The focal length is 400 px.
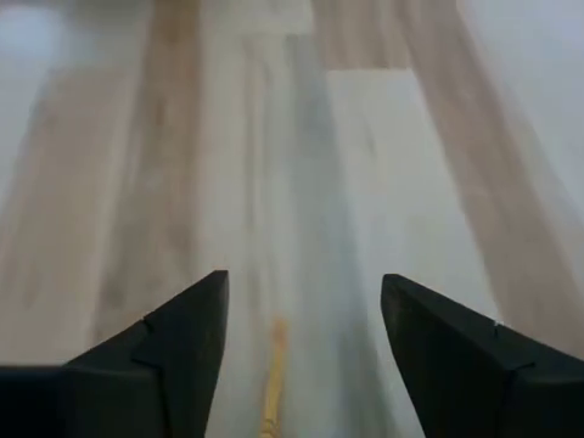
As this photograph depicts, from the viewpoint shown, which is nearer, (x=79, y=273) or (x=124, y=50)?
(x=79, y=273)

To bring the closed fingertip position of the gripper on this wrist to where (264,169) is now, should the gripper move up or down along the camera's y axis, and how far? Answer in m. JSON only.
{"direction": "up", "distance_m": 0.039}

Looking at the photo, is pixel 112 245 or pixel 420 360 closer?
pixel 420 360

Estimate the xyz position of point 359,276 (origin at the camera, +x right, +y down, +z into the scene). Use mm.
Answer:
(23, 20, 137)

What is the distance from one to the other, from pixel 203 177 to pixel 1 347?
8.8 cm

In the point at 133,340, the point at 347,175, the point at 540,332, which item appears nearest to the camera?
the point at 133,340

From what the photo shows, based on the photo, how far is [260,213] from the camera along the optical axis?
0.148 meters

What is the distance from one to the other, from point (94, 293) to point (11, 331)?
1.05 inches

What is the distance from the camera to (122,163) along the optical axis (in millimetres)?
157

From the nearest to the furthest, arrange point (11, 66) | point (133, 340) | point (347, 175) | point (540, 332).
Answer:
1. point (133, 340)
2. point (540, 332)
3. point (347, 175)
4. point (11, 66)

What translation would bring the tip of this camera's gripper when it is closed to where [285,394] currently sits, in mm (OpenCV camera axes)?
(-7, 33, 6)

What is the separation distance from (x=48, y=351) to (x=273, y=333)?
0.070 m

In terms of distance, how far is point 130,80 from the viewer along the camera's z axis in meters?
0.182

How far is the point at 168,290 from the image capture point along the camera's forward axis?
0.130m

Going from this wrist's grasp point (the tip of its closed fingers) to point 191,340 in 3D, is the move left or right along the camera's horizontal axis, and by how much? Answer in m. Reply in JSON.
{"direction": "left", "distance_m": 0.023}

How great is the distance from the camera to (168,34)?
0.660 ft

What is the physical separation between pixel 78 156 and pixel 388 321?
0.446ft

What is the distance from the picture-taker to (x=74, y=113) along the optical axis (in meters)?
0.170

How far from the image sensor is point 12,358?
0.380 feet

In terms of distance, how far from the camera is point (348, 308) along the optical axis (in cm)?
13.0

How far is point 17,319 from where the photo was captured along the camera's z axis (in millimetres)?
122

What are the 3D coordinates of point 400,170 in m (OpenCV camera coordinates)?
(0.044, -0.019, 0.162)

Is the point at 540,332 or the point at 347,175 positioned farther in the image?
the point at 347,175

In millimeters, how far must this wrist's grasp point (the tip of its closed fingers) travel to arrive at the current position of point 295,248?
33

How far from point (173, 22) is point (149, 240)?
0.432 ft

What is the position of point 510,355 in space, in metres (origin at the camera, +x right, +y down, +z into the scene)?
(0.034, 0.022, 0.063)

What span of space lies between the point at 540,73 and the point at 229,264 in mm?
178
